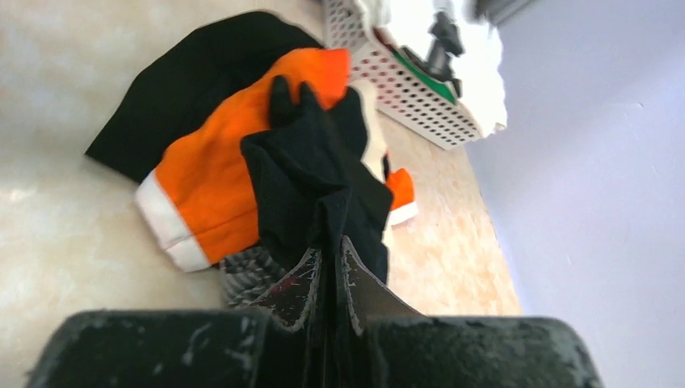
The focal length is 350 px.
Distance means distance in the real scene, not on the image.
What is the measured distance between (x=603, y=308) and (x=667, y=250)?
0.117m

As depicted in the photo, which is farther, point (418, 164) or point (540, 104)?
point (540, 104)

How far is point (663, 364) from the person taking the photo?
46.9 cm

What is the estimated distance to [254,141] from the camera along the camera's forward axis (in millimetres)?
180

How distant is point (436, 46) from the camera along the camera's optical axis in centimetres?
39.9

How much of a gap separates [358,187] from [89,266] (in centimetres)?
18.9

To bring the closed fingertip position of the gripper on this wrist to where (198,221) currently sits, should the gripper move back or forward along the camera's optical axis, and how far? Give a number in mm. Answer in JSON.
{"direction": "forward", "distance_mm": 72}

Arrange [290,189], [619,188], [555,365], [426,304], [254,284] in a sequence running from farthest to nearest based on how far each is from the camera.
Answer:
[619,188]
[426,304]
[254,284]
[290,189]
[555,365]

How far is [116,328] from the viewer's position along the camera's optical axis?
0.032m

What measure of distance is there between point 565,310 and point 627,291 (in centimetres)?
8.9

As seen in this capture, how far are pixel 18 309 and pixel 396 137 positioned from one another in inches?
16.83

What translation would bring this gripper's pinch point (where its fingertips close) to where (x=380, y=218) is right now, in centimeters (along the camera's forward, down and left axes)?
(15.8, -0.1, -3.7)

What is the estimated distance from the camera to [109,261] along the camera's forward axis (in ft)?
0.685

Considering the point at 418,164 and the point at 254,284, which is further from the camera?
the point at 418,164

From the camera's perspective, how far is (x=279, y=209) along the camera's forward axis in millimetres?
161

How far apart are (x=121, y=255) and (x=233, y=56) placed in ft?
0.630

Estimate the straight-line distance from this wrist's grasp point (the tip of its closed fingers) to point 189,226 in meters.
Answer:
0.116

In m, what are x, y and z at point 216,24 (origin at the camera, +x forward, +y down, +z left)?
(0.300, -0.148, 0.110)

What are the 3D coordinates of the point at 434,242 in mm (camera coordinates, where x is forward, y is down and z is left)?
(465, 62, -122)

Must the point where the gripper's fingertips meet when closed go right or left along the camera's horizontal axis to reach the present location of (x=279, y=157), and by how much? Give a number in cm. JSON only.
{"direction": "left", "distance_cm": 2.7}

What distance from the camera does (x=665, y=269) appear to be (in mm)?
471

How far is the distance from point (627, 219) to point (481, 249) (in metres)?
0.206

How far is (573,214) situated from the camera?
0.550m

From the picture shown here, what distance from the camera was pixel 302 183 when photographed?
0.543ft

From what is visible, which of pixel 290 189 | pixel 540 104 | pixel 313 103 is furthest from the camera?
pixel 540 104

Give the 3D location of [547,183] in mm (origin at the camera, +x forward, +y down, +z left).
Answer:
(580, -22, -342)

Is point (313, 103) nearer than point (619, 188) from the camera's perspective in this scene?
Yes
